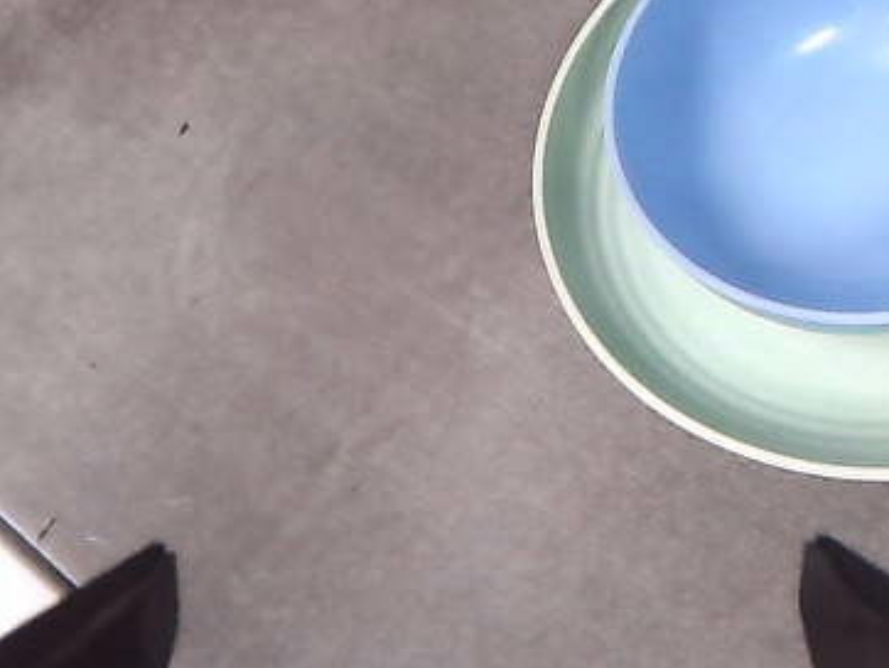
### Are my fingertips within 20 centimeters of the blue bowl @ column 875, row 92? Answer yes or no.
No.

